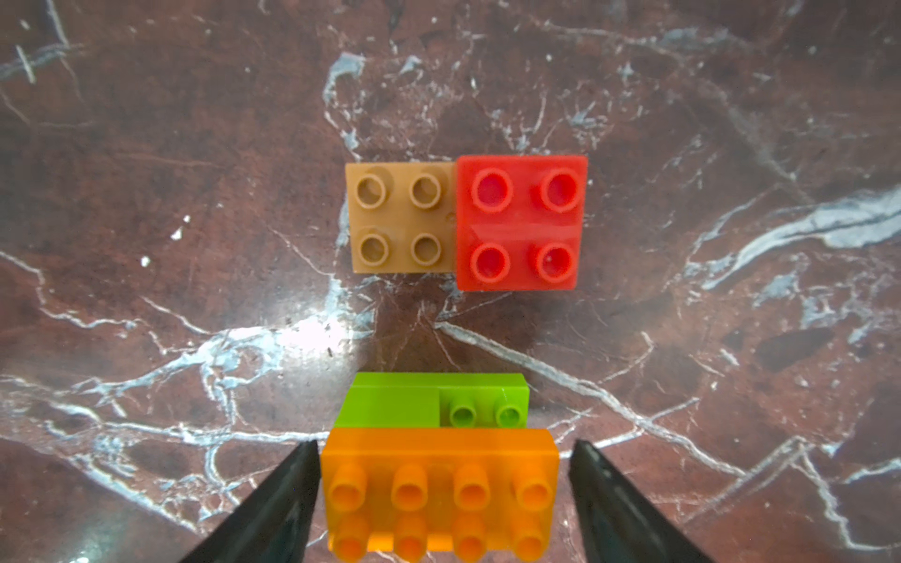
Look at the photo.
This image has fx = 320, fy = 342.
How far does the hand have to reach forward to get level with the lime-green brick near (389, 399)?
1.2 centimeters.
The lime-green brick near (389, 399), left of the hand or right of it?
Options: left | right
left
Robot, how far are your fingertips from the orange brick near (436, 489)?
1.4 centimeters.
